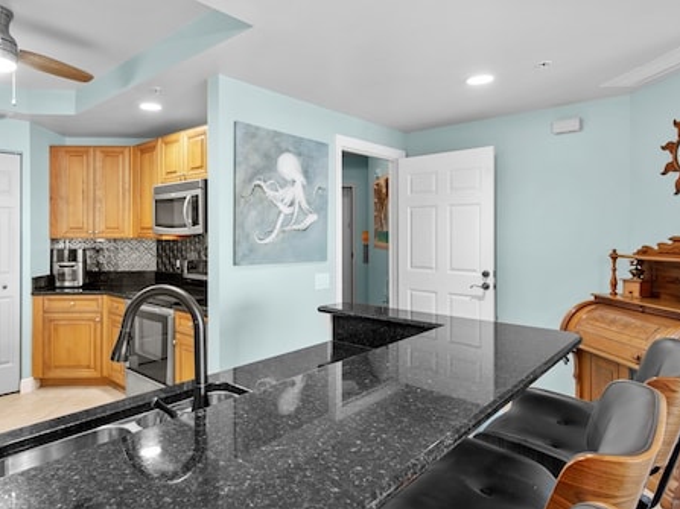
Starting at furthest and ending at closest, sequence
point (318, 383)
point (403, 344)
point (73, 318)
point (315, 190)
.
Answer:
point (73, 318), point (315, 190), point (403, 344), point (318, 383)

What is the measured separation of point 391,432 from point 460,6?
5.81 ft

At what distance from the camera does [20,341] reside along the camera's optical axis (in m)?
3.67

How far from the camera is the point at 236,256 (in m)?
2.68

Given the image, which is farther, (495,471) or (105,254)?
(105,254)

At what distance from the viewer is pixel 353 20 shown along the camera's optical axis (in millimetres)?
1972

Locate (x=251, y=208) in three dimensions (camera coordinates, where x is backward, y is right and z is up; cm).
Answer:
(-276, -55, 28)

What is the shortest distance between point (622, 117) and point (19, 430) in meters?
3.68

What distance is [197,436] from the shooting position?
0.75 meters

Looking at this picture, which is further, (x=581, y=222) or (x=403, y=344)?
(x=581, y=222)

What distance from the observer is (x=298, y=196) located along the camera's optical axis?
10.2ft

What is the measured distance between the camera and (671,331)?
233 centimetres

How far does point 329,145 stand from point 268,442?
2881mm

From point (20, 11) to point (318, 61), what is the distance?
1.52m

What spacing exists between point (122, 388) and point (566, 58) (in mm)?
3993

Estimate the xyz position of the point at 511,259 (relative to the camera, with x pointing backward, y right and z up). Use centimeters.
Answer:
(-374, 134, -3)

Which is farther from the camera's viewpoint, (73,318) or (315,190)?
(73,318)

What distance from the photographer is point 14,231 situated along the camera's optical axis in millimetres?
3616

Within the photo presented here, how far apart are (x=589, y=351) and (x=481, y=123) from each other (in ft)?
6.49

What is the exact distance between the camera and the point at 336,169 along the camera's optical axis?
342 cm

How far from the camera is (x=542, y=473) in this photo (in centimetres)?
124

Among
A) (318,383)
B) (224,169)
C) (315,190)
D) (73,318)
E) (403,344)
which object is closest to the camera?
(318,383)

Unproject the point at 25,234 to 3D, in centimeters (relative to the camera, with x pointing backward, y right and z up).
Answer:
(-367, -269, 17)
